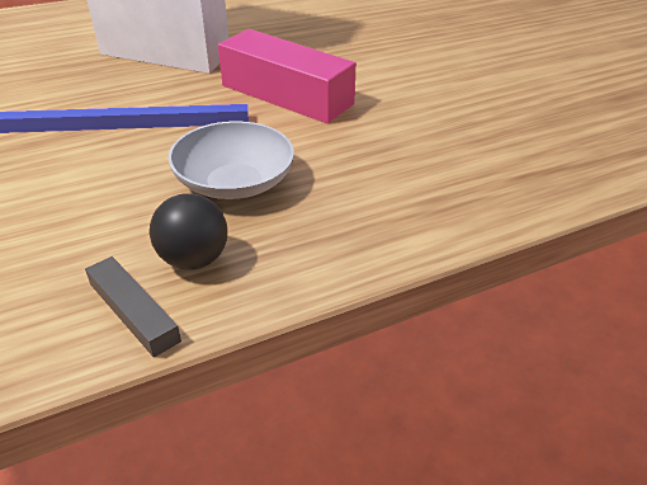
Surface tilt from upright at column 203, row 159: 58 degrees
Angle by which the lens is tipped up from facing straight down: 50 degrees
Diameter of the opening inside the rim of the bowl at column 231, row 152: 7.7 centimetres
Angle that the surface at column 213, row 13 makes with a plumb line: 0 degrees
